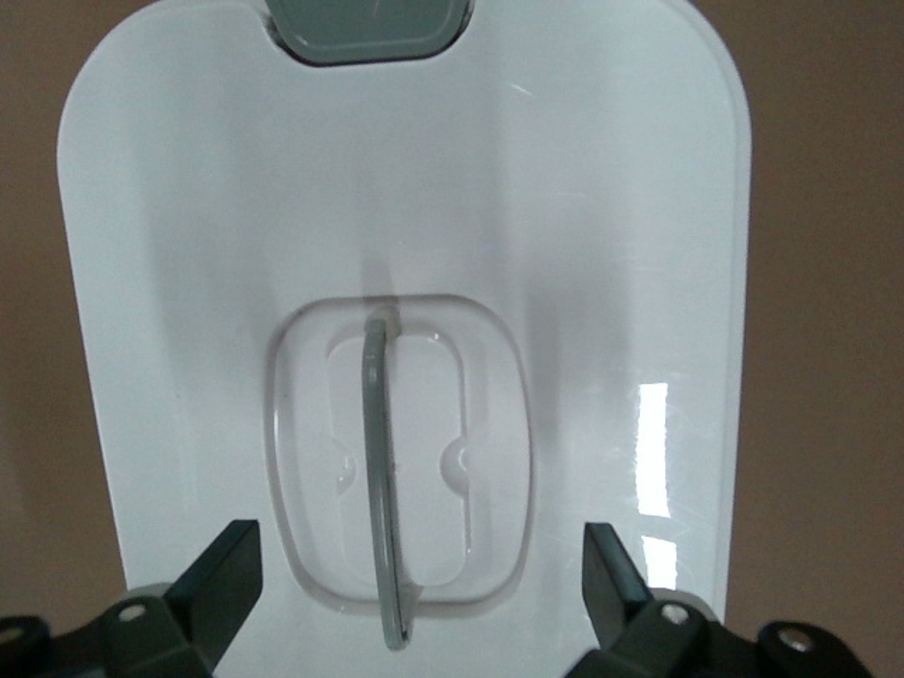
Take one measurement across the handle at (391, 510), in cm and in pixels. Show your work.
True size ≈ 12.8 cm
Edge pixels: (377, 310), (401, 647)
Size in pixels = sqrt((401 - 377)^2 + (647 - 310)^2) = 338 px
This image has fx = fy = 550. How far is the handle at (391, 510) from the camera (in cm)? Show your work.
Depth = focal length * true size / size in pixels = 550 * 12.8 / 338 = 20.8 cm
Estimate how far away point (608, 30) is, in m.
0.16
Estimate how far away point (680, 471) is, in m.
0.19
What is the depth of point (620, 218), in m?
0.17
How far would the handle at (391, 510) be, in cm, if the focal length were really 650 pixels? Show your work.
Depth = focal length * true size / size in pixels = 650 * 12.8 / 338 = 24.6 cm
